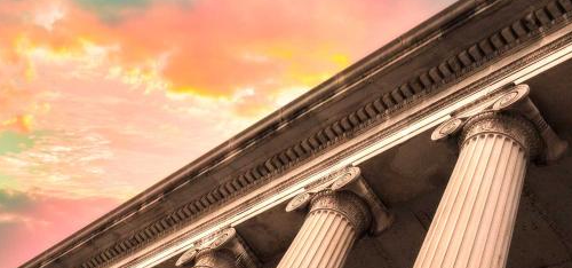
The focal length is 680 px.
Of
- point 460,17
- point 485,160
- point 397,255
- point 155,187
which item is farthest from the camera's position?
point 155,187

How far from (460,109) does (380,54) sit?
2967mm

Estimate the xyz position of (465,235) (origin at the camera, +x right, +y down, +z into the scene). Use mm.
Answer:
(3134, 1772, 12055)

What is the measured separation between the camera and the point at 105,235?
24.7m

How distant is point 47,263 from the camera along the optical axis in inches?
1042

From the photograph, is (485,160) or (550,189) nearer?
(485,160)

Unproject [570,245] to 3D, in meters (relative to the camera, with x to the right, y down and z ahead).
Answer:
(7.37, 2.89, 17.92)

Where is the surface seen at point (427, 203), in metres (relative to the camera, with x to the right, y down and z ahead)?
(3.67, 1.80, 17.86)

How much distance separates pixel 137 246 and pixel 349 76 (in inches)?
409

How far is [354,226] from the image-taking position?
16682 millimetres

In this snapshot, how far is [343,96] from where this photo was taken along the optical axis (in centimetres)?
1849

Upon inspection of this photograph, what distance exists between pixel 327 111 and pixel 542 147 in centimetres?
606

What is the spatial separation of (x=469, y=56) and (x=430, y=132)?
6.95ft

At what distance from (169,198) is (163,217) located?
81cm

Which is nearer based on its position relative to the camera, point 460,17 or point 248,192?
point 460,17

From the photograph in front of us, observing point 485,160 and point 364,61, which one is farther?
point 364,61

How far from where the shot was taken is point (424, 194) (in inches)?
684

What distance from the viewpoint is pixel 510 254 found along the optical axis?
18.7m

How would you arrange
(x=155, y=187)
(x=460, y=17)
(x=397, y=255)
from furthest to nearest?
1. (x=155, y=187)
2. (x=397, y=255)
3. (x=460, y=17)

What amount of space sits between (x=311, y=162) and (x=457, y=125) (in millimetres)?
4984

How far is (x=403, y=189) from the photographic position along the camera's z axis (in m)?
17.3

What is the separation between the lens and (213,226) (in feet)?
68.2

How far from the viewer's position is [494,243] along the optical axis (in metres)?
12.0
